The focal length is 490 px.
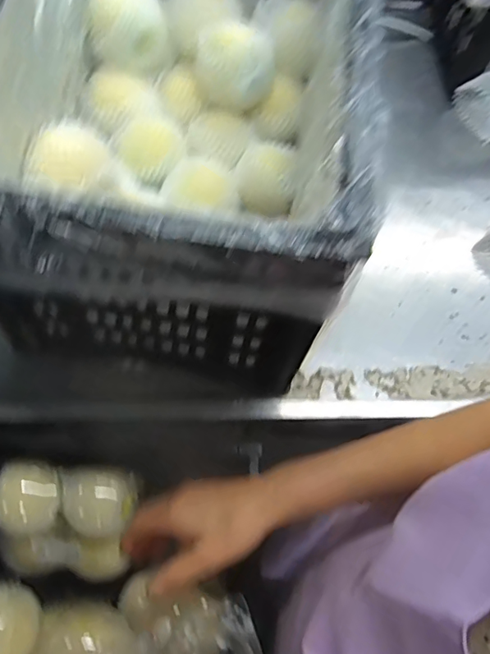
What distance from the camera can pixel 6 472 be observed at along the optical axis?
0.572 meters

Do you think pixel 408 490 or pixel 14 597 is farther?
pixel 14 597

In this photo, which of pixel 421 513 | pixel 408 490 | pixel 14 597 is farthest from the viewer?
pixel 14 597

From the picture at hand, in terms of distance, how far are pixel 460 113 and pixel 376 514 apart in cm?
69.9

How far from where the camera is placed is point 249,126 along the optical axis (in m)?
0.655

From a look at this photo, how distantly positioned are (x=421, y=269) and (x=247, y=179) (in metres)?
0.272

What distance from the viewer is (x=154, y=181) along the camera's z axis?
60.0 cm

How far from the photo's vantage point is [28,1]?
476mm

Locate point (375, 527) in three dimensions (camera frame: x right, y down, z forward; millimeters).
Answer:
(109, 172, 406)

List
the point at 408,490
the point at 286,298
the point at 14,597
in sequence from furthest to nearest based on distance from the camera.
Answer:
the point at 14,597 > the point at 286,298 > the point at 408,490

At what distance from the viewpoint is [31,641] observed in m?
0.512

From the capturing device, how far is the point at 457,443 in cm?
36.1

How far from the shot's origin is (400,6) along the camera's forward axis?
94.8cm

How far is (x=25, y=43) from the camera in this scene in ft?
1.587

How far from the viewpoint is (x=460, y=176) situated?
0.802 meters

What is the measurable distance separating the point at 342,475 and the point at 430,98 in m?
0.726

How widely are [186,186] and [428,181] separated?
388 mm

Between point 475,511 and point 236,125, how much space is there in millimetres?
541

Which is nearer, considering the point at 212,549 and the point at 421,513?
the point at 421,513

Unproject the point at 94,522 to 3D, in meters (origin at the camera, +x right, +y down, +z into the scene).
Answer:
(-0.184, 0.240, 0.565)

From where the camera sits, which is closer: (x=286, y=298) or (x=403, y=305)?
(x=286, y=298)

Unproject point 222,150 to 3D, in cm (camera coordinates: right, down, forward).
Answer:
(-3.1, -21.5, 64.5)

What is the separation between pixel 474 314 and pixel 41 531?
61.5cm
